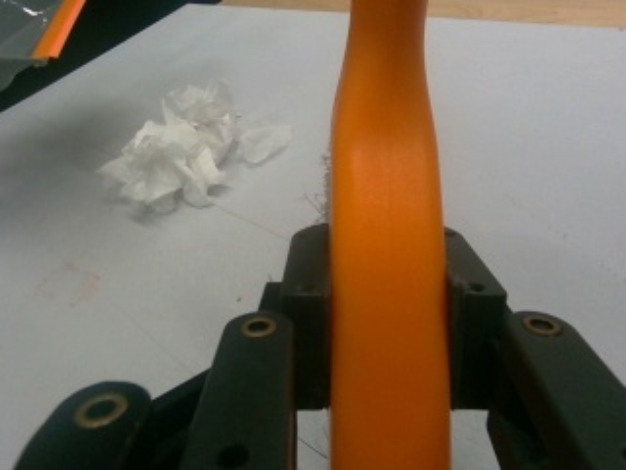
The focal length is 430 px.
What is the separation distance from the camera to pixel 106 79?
0.527m

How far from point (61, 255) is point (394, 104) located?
299mm

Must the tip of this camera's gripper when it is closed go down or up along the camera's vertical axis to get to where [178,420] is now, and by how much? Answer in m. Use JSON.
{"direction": "down", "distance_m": 0.020}

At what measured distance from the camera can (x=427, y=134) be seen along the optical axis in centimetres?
9.1

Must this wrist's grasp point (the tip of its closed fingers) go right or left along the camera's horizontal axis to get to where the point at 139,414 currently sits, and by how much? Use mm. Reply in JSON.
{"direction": "left", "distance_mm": 38}

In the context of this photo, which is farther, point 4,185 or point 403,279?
point 4,185

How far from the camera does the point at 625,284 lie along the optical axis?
0.609 ft

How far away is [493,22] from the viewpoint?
38.5 centimetres

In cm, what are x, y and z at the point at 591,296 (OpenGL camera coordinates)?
(12.7, -2.8, -18.6)

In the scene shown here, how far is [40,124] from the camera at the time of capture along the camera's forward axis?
1.598 feet

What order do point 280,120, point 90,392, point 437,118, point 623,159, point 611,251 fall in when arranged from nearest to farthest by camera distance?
point 90,392, point 611,251, point 623,159, point 437,118, point 280,120

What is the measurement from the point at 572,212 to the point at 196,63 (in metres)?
0.425

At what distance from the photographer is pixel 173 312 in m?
0.247

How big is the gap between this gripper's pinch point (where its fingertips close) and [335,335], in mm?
35

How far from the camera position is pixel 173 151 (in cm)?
30.2

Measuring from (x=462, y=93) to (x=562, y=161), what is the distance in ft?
0.346

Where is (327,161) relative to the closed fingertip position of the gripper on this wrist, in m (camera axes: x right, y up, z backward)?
(-0.004, 0.061, -0.193)

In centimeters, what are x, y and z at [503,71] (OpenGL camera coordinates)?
(15.1, 12.9, -32.7)

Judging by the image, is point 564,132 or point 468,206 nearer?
point 468,206

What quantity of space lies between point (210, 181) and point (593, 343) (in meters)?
0.251

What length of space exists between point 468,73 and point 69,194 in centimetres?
34.7

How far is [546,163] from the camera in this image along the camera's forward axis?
24.9cm

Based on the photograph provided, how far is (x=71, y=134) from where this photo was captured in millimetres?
449

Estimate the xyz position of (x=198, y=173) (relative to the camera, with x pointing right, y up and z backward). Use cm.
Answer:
(-8.1, 4.4, -30.9)

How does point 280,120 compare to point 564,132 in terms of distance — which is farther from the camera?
point 280,120

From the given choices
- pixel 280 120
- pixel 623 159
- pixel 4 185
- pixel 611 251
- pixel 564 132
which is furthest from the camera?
pixel 4 185

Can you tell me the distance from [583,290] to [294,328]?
6.70 inches
